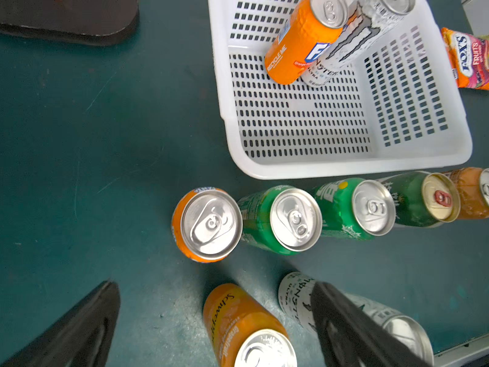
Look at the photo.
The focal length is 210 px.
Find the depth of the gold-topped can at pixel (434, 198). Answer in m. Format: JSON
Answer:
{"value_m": 0.235}
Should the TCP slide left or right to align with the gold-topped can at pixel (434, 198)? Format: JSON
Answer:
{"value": "right"}
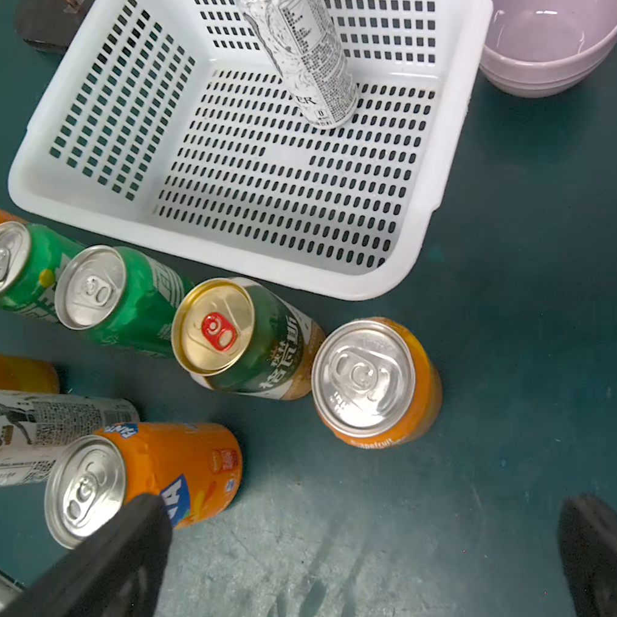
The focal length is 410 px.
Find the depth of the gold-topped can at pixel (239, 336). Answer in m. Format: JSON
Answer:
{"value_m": 0.236}
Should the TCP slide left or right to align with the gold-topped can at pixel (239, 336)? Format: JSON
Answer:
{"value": "left"}
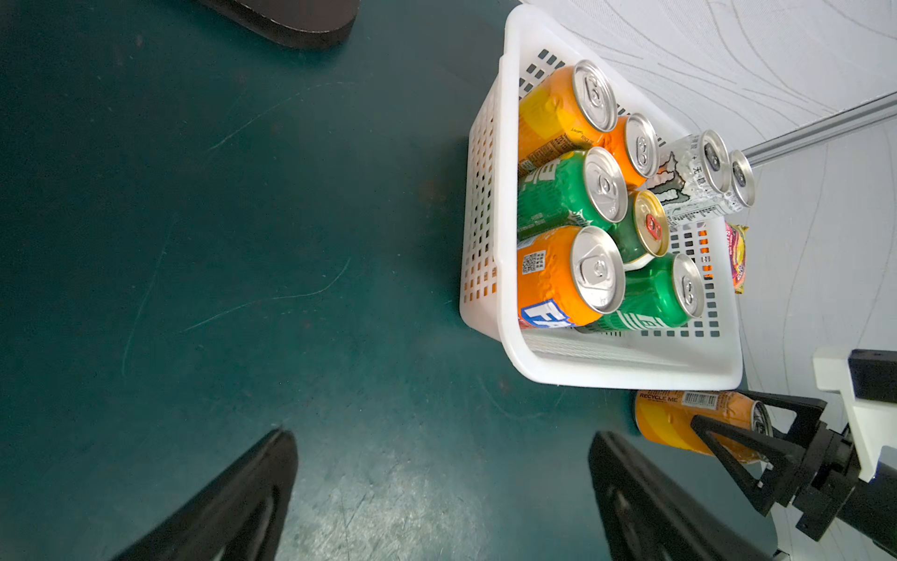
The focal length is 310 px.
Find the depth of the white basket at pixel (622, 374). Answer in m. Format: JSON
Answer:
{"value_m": 0.226}
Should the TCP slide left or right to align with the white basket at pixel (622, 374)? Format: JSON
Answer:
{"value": "right"}
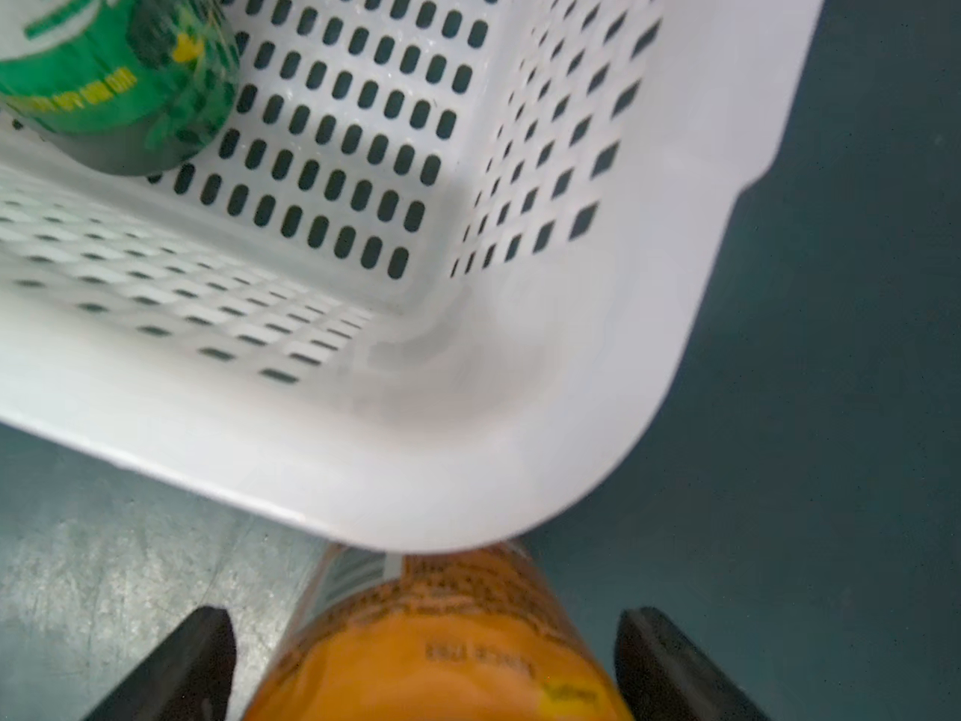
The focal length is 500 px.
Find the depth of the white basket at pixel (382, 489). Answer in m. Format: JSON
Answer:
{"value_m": 0.065}
